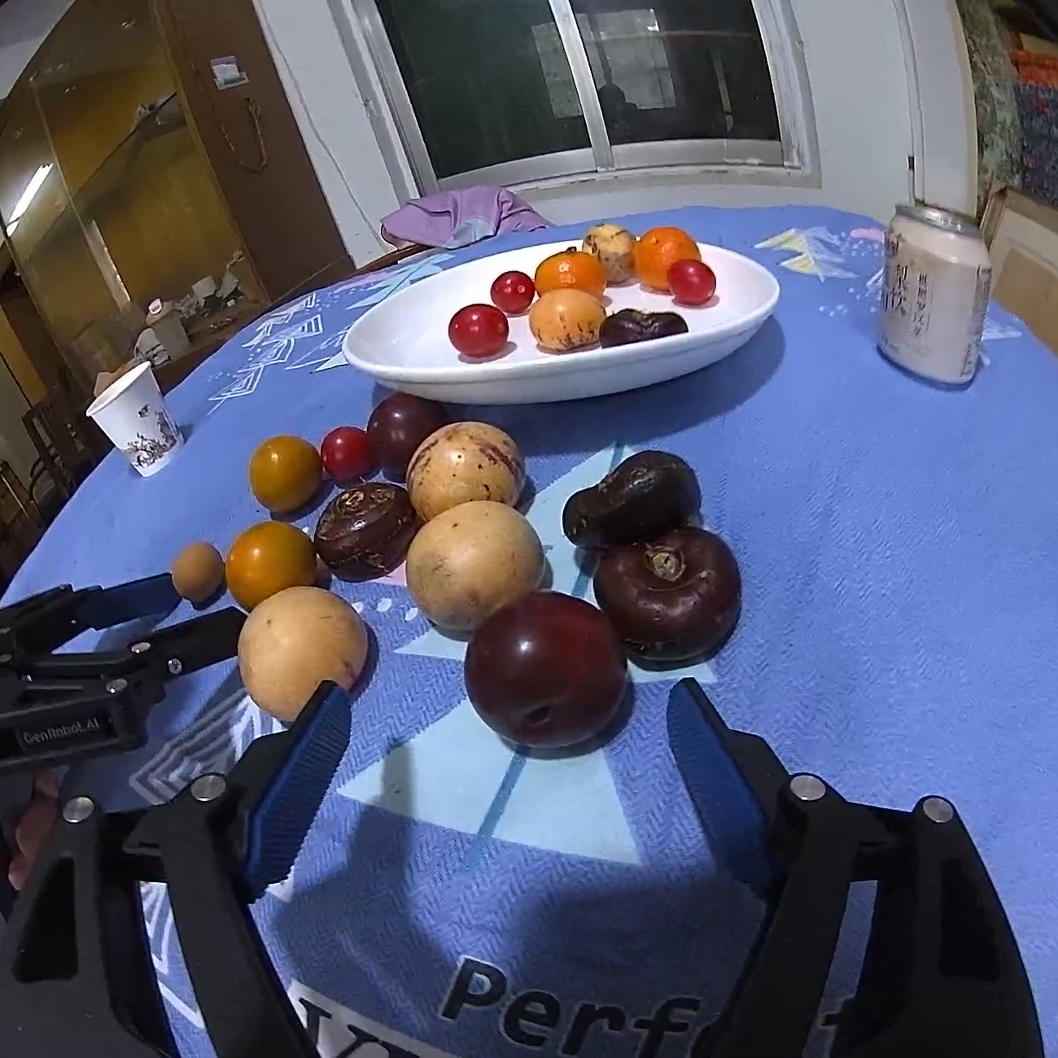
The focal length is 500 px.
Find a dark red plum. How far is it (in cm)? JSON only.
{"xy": [544, 667], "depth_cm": 11.0}
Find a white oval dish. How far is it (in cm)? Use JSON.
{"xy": [426, 356], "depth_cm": 29.5}
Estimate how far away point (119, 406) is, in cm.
30.1
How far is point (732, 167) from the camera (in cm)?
92.7
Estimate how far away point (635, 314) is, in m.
0.213
